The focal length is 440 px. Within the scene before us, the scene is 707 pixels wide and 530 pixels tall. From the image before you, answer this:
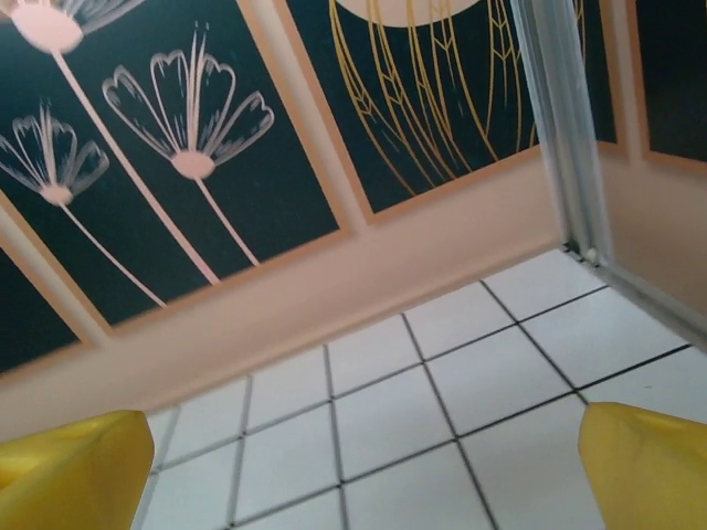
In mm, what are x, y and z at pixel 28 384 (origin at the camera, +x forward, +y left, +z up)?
(553, 416, -147)

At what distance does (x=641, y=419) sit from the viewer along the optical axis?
3.09 inches

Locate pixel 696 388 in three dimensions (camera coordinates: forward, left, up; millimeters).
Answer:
(305, -242, -84)

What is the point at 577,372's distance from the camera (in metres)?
0.355

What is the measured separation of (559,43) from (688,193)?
19.2 cm

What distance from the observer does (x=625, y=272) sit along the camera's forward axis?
463 millimetres

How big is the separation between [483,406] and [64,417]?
1.790 feet

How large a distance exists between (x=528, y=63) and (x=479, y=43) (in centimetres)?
5.7

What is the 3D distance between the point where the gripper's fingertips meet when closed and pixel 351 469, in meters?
0.297

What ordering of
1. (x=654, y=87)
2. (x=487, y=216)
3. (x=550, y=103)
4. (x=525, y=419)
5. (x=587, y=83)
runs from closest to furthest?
(x=525, y=419)
(x=654, y=87)
(x=587, y=83)
(x=550, y=103)
(x=487, y=216)

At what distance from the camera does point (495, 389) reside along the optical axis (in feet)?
1.223

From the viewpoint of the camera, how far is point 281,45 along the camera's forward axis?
43.4 centimetres

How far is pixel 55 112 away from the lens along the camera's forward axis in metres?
0.434

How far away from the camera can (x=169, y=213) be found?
487 mm

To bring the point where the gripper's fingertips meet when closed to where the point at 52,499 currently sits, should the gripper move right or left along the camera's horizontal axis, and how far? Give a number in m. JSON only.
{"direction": "left", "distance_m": 0.048}

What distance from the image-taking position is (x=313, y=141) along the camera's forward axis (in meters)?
0.474

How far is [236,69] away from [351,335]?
31.6 cm

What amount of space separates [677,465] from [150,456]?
0.098 m

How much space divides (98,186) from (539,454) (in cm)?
49.0

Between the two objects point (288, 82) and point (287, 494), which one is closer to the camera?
point (287, 494)

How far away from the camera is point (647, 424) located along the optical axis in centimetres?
7.6

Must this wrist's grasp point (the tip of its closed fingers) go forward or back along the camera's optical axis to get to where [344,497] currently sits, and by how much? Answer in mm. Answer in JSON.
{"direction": "forward", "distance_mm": 247}

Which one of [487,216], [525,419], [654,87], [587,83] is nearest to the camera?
[525,419]

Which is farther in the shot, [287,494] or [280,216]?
[280,216]

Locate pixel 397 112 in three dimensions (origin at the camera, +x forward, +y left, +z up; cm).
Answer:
(47.2, -4.8, 17.1)

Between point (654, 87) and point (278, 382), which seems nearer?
point (654, 87)

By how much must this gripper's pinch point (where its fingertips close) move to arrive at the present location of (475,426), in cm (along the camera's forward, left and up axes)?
(25.6, -9.6, -9.2)
